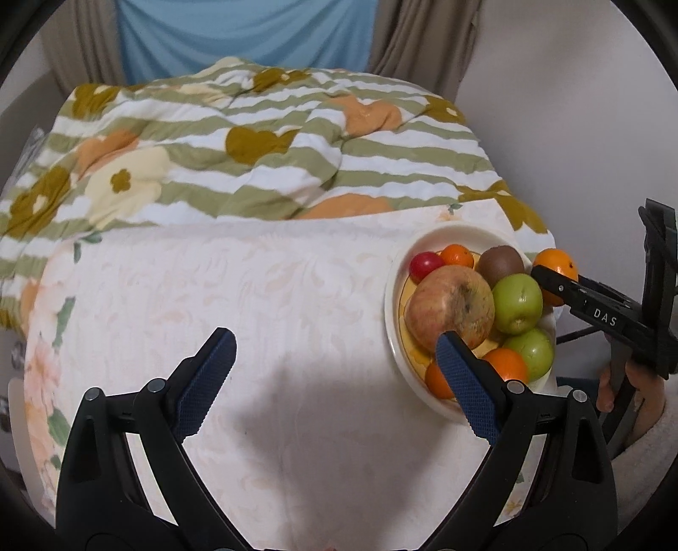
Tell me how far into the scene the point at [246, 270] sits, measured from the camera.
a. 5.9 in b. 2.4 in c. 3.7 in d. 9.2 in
d
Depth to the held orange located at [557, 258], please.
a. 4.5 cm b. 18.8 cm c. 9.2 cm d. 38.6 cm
b
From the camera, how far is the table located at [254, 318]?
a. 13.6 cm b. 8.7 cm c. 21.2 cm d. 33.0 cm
c
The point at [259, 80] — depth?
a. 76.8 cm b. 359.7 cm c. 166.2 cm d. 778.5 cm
a
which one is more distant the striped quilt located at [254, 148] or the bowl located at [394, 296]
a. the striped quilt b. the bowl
a
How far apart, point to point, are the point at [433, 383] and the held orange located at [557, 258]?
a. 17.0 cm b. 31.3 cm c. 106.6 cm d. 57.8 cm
a
